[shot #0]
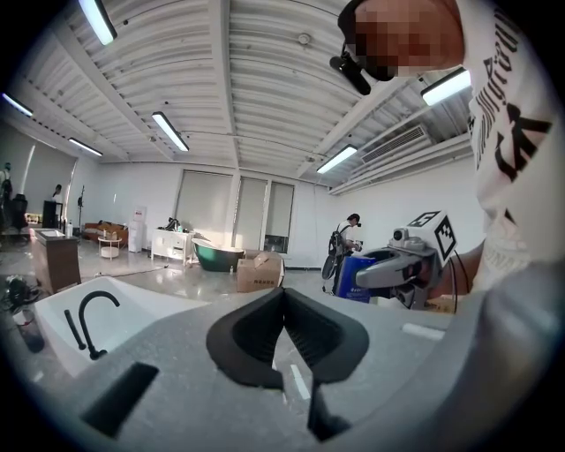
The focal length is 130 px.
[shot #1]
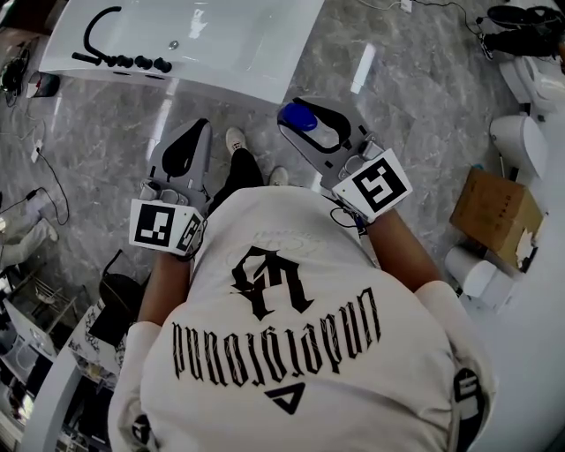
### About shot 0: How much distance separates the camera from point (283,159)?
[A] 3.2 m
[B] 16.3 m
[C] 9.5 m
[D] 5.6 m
[A] 3.2 m

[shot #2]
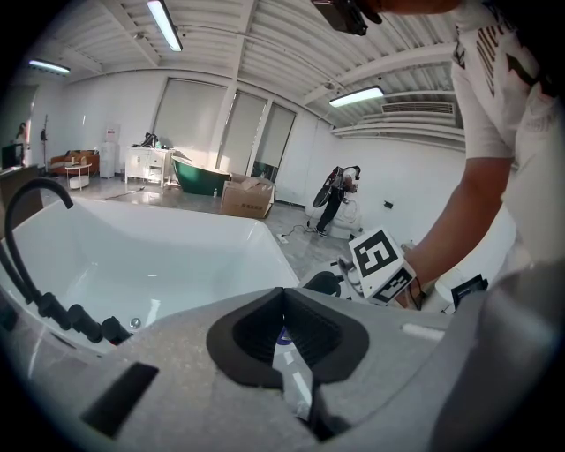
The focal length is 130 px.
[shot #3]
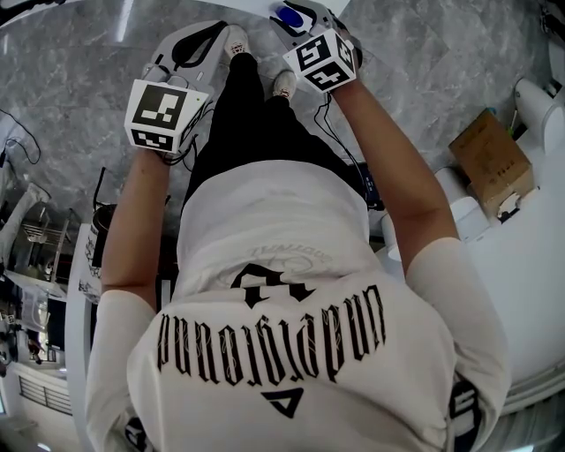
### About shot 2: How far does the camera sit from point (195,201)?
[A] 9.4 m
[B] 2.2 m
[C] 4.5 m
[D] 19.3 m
[B] 2.2 m

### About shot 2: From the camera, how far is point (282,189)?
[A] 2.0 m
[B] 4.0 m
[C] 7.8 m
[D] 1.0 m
[B] 4.0 m

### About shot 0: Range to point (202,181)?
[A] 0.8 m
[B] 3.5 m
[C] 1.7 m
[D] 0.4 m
[B] 3.5 m

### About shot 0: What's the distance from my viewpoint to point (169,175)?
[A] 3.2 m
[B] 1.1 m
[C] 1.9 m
[A] 3.2 m

